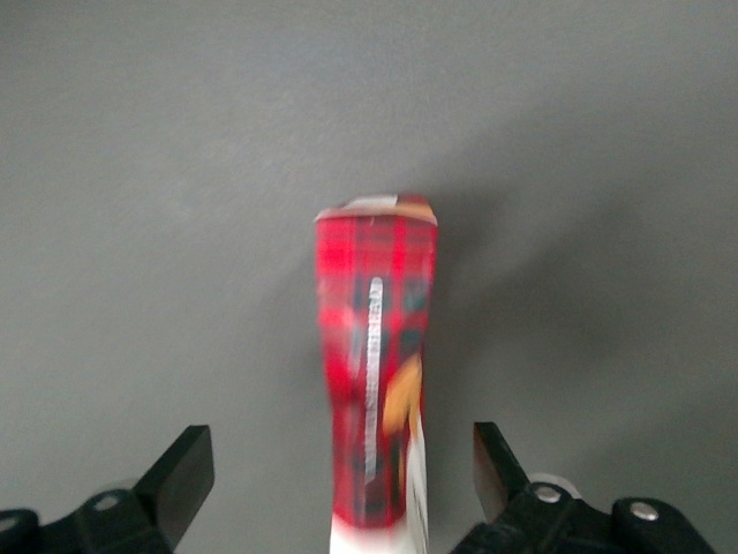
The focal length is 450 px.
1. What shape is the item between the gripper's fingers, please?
It is long and narrow, roughly like an upright rectangle.
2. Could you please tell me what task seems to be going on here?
The gripper appears to be lined up to pick up a plaid-patterned package.
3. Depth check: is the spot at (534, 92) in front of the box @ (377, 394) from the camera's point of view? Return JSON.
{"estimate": false}
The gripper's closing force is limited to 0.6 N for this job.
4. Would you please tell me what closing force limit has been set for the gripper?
The closing force limit is 0.6 N.
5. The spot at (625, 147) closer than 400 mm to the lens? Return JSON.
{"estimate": true}
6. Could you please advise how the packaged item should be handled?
Grip gently by its sides.
